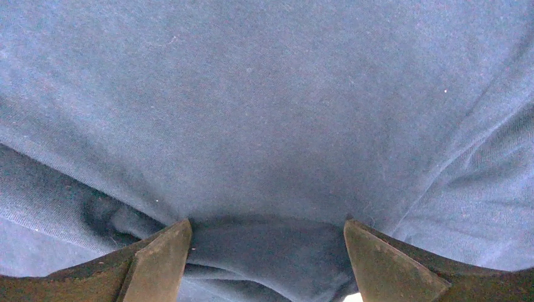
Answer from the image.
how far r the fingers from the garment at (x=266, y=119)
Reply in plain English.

Distance from the claw tips to the garment is estimated at 5.8 cm.

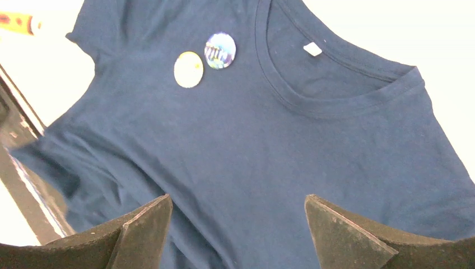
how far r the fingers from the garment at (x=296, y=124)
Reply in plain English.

Distance from the claw tips to the garment is estimated at 15.8 cm.

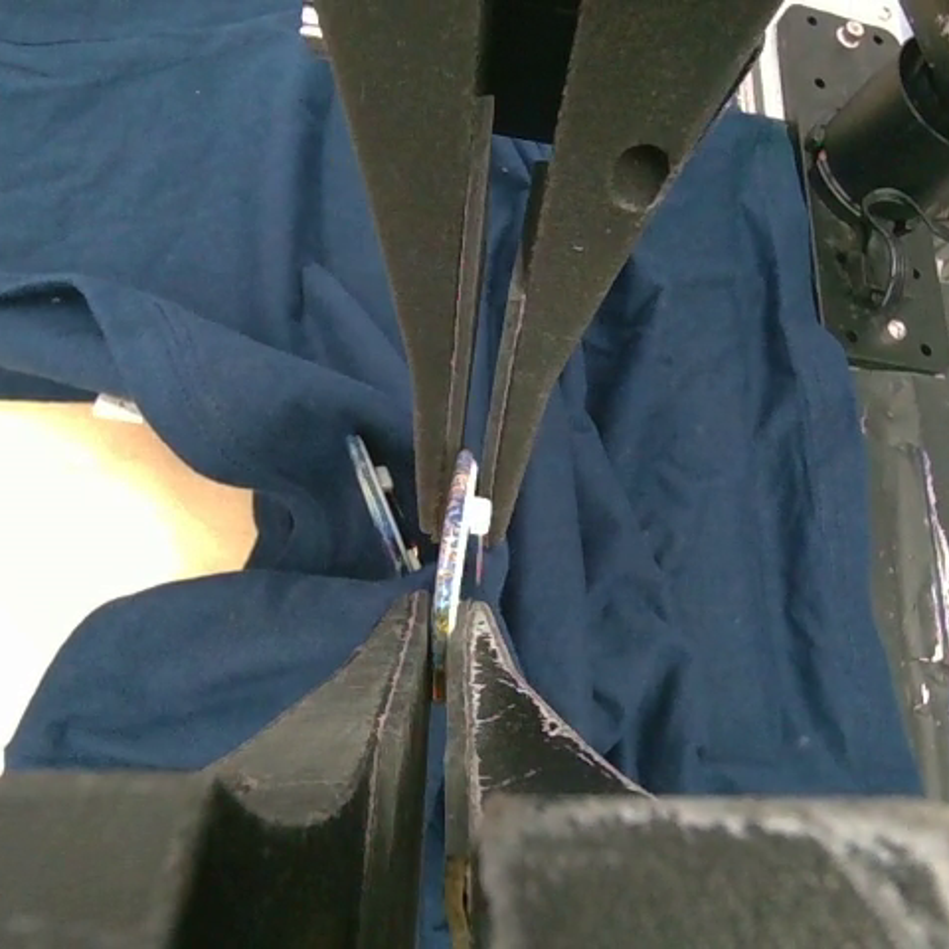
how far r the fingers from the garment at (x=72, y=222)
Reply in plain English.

Distance from the claw tips to the garment is estimated at 23.3 cm.

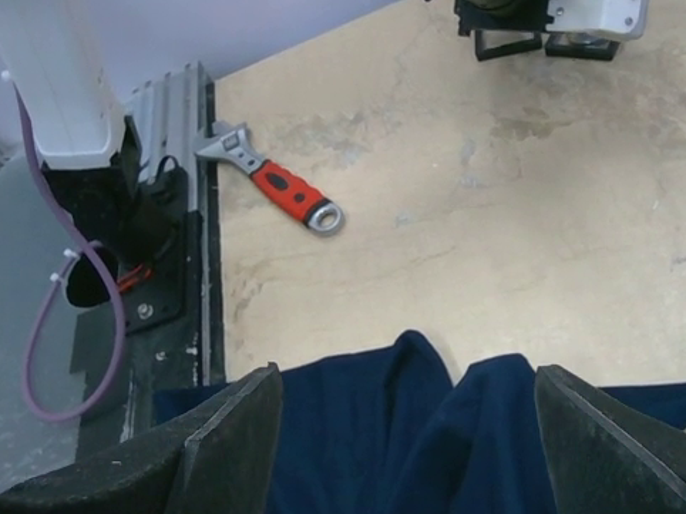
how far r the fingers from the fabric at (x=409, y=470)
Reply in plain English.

Distance from the claw tips to the fabric is estimated at 23.2 cm.

